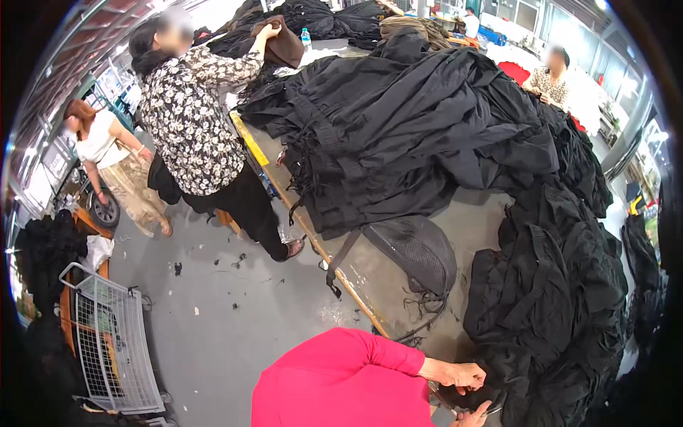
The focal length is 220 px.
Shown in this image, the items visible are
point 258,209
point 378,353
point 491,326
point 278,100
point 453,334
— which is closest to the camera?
point 378,353

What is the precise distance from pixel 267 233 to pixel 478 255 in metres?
0.97

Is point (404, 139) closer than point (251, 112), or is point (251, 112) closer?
point (404, 139)

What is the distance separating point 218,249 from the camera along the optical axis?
4.768ft

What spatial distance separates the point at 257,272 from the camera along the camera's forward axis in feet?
4.41

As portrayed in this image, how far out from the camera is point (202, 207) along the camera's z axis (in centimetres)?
112.9

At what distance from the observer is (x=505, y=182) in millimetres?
584

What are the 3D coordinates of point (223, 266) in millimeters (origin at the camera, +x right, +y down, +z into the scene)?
(-826, 337, 1373)

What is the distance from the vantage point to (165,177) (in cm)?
99.4

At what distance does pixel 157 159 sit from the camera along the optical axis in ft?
3.02

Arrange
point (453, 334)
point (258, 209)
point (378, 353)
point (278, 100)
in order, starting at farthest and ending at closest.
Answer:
point (258, 209) → point (278, 100) → point (453, 334) → point (378, 353)

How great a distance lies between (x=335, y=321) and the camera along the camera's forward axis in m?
1.18

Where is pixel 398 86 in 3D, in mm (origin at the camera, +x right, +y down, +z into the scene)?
(120, -274, 380)

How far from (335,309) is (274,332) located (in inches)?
16.03

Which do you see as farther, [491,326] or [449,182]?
[449,182]

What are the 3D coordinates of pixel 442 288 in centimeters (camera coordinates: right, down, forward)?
(23.8, 16.1, 45.4)

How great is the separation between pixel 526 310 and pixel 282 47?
1.32 m

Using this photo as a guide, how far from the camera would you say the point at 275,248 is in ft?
4.00

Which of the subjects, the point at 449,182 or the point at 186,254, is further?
the point at 186,254

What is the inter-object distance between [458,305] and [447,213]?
0.876 feet

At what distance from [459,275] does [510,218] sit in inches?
10.35

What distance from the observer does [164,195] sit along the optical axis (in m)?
1.16

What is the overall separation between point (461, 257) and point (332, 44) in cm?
170.5
